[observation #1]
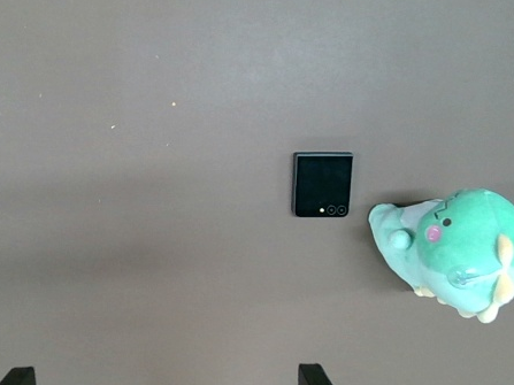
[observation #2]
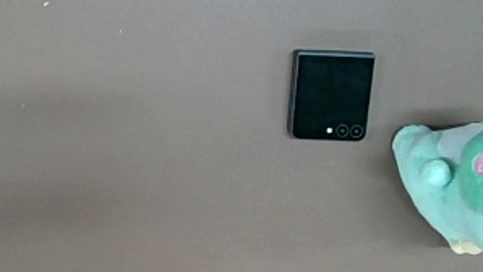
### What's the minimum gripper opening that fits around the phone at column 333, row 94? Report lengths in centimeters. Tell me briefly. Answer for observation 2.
Approximately 7.6 cm.

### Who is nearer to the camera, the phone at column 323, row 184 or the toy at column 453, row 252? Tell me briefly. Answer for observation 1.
It's the toy.

